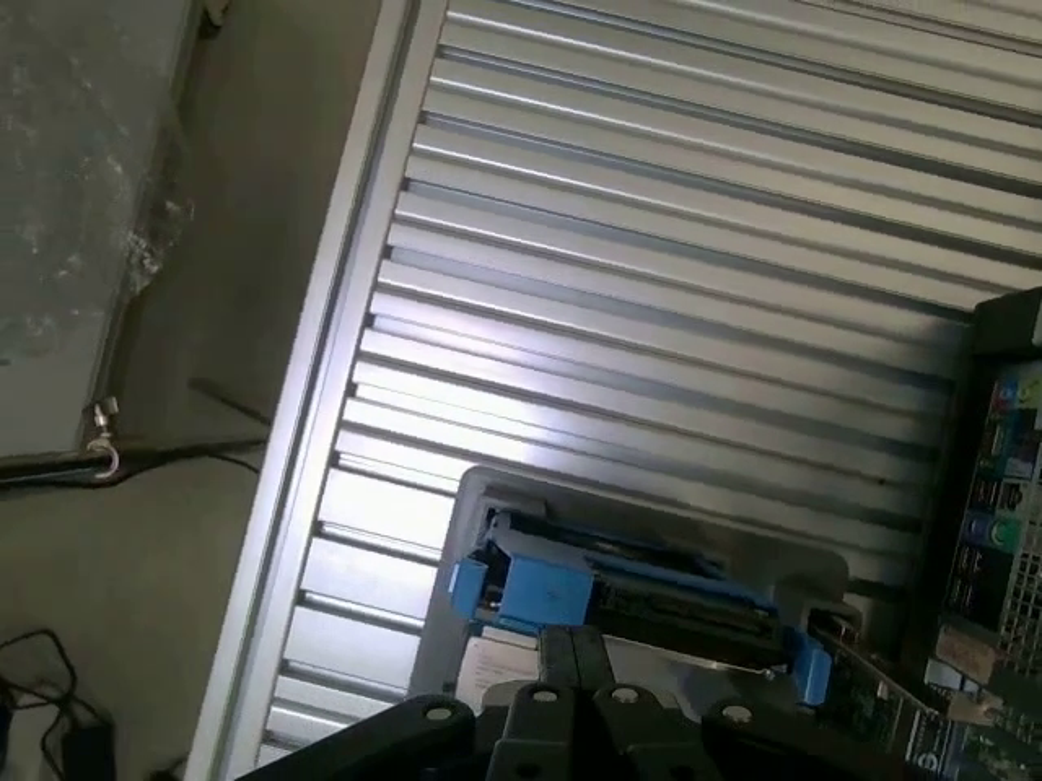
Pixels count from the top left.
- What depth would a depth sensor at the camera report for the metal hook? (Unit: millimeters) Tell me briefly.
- Estimated at 433 mm.
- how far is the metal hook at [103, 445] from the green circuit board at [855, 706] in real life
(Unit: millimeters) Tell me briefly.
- approx 472 mm
